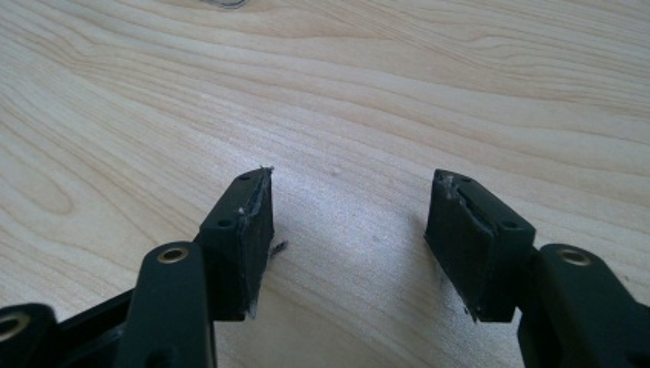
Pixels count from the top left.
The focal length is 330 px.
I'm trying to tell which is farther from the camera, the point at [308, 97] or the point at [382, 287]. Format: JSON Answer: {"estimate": "point at [308, 97]"}
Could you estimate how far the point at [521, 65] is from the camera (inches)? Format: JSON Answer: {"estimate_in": 5.8}
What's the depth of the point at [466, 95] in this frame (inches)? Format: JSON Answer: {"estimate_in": 5.5}
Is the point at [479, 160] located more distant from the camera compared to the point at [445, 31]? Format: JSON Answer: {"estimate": false}
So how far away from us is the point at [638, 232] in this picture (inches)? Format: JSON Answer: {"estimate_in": 4.3}
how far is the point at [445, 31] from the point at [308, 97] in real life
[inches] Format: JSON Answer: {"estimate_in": 3.1}
